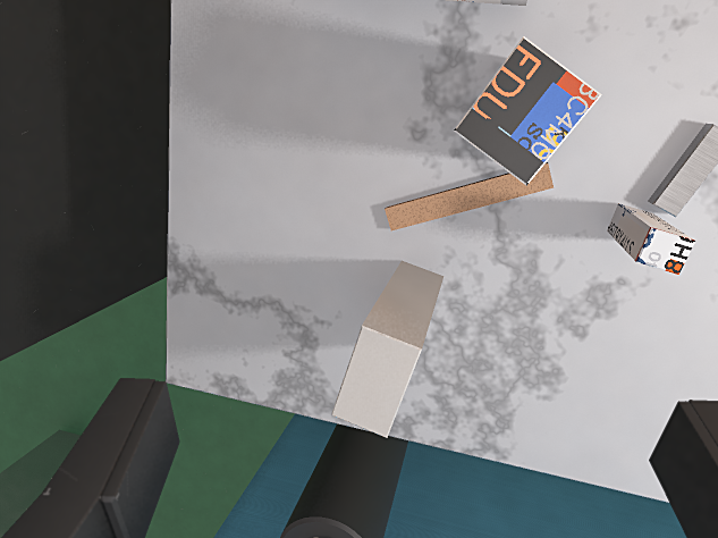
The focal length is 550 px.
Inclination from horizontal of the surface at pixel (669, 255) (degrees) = 0
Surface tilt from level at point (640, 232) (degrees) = 90
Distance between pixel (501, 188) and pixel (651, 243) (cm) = 11
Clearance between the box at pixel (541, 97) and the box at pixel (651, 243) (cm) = 7
